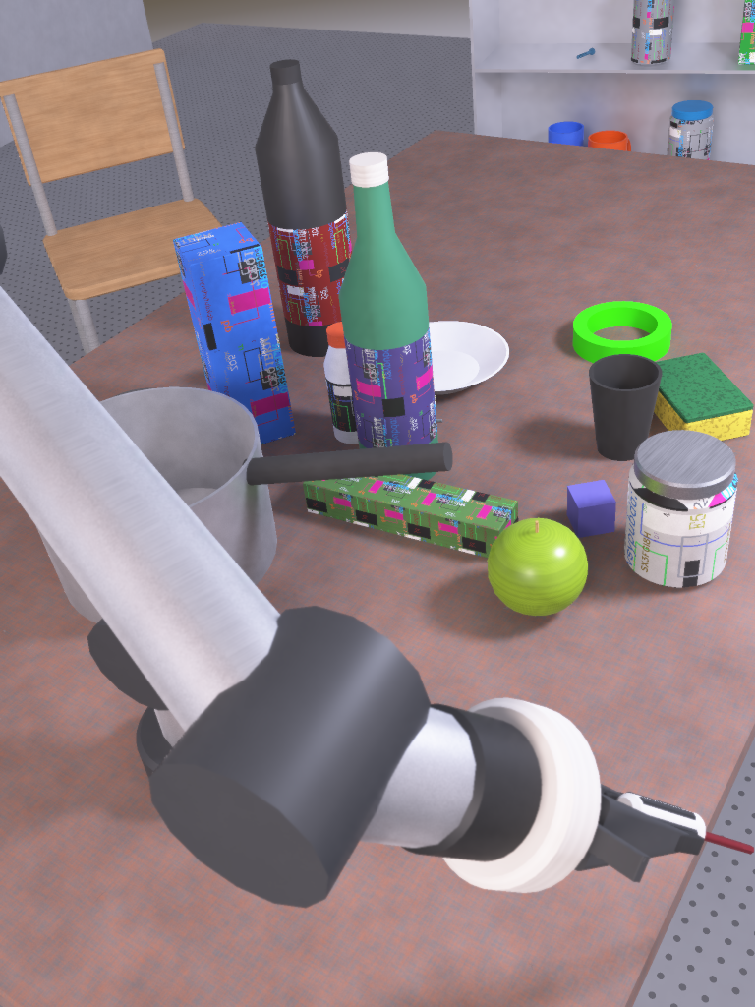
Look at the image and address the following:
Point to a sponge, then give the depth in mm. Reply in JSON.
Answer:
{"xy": [701, 398], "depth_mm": 965}

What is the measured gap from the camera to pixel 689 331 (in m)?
1.134

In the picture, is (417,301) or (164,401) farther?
(164,401)

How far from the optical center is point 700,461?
77.4 centimetres

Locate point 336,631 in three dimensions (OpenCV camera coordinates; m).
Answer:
(-0.015, 0.047, 0.369)

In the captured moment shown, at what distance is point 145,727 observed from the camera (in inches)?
28.18

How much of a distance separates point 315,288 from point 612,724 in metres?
0.609

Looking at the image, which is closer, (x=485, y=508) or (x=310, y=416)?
(x=485, y=508)

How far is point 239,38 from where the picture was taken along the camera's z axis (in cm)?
609.3

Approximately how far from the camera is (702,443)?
0.793 metres

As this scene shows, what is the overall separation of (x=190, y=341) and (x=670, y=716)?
2.491 ft

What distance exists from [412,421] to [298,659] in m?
0.576

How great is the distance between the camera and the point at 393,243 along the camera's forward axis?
839 mm

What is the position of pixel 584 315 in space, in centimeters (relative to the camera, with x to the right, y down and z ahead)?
(23.2, -21.1, 113.9)

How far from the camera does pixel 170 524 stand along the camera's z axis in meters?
0.407

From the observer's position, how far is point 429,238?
1.402 meters

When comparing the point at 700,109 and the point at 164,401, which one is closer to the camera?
the point at 164,401

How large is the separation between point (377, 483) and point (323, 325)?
0.304 meters
